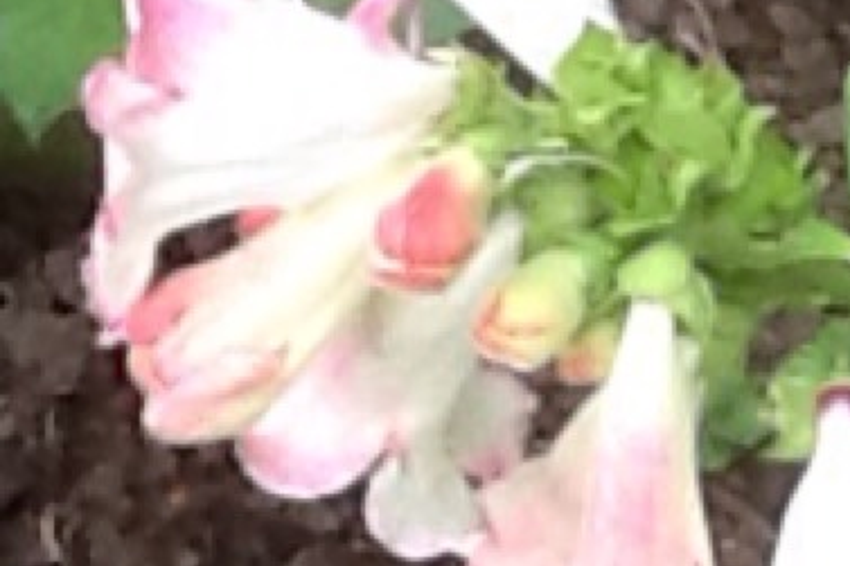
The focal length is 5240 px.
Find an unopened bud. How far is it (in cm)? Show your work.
Pixel: (431, 224)
Opposite edges: (388, 285), (476, 156)
Size in pixels = √((476 − 388)² + (285 − 156)²) = 156 px
True size ≈ 1.3 cm
Depth = focal length × true size ÷ size in pixels = 5240 × 1.3 ÷ 156 = 43.7 cm
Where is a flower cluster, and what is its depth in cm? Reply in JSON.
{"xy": [499, 296], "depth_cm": 44.8}
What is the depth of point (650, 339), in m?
0.454
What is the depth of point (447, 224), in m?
0.444
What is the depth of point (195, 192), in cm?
44.9
